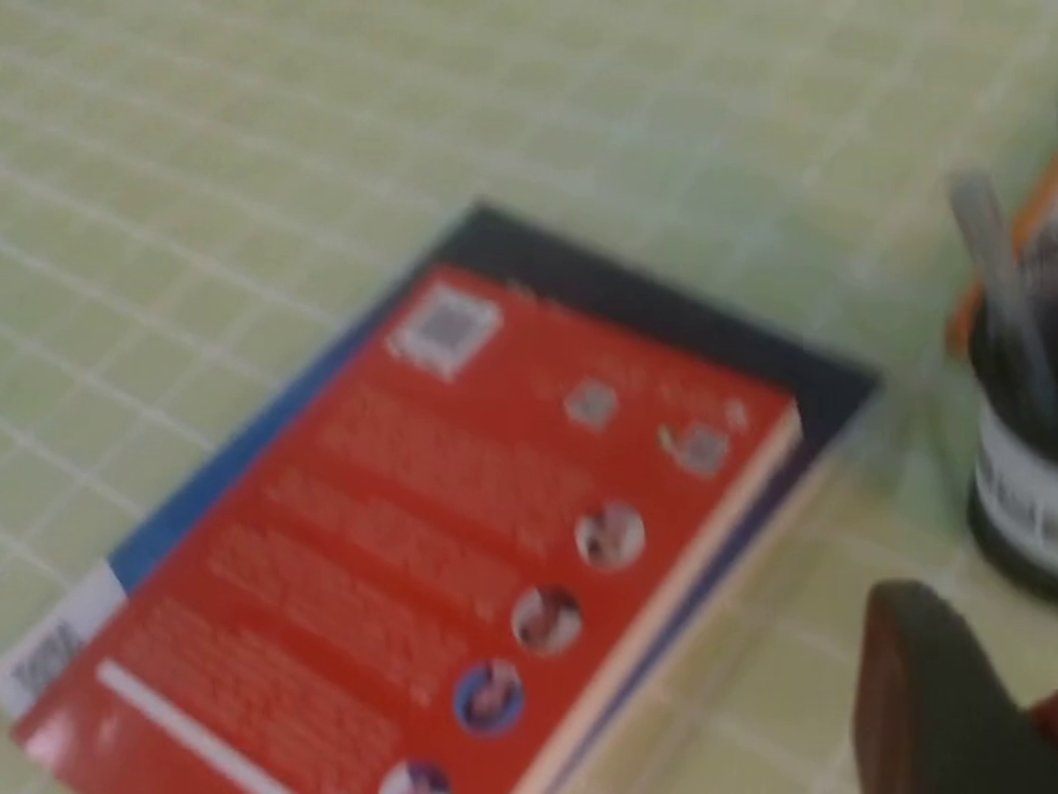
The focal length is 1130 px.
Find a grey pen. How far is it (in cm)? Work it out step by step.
Position in the image: (974, 201)
Edge pixels: (964, 172), (1049, 423)
Apparent span = √((1049 - 964)² + (423 - 172)²) = 265 px
Actual span ≈ 7.2 cm
Distance from the camera = focal length × actual span / apparent span = 1130 × 7.2 / 265 = 30.7 cm
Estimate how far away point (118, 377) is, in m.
0.53
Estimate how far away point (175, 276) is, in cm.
57.0
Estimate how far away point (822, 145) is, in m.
0.52
